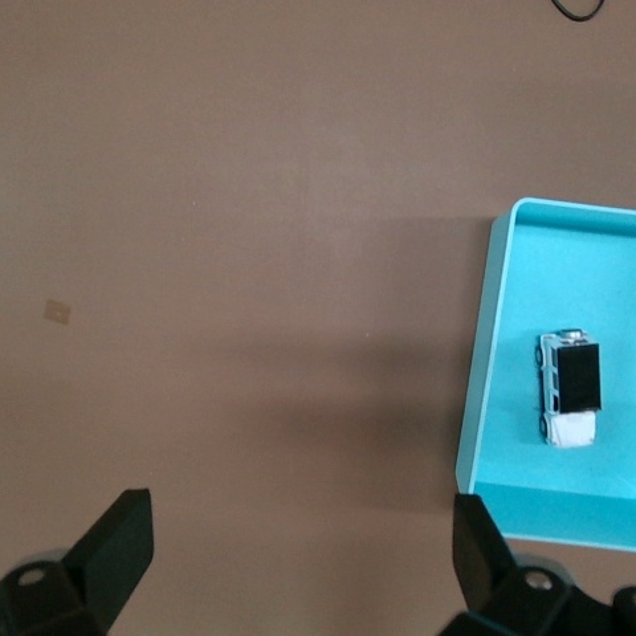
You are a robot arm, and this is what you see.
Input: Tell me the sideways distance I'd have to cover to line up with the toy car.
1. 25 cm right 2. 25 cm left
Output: 1
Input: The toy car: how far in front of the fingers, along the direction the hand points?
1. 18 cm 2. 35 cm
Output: 2
